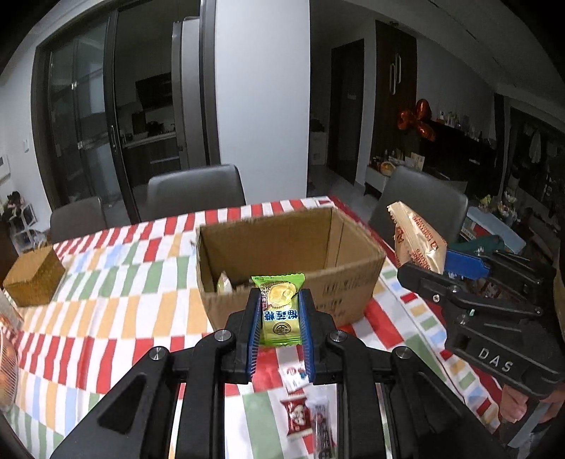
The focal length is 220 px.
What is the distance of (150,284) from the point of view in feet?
1.34

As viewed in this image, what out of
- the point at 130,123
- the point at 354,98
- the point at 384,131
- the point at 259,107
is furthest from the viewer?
the point at 130,123

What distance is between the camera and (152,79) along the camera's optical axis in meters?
2.14

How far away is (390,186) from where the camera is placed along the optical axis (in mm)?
802

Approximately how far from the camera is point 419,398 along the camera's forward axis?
0.135 ft

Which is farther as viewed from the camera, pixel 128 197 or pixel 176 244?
pixel 128 197

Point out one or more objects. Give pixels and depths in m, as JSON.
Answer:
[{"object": "green candy", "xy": [279, 311], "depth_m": 0.108}, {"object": "open box", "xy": [353, 275], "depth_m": 0.249}]

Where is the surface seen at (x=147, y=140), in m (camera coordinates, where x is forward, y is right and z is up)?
(2.551, -1.983, 1.493)

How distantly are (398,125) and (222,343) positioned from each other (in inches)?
111.20

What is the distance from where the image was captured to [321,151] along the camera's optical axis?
3382 mm

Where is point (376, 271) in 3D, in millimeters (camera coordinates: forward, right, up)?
(262, 126, -40)

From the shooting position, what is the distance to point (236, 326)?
8.5 cm

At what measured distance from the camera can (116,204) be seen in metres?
1.36

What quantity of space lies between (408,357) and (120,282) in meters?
0.54

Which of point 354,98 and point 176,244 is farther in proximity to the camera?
point 354,98

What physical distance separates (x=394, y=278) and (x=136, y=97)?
3.81m

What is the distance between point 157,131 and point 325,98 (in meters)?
2.76

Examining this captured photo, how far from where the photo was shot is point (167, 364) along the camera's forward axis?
2.31 inches
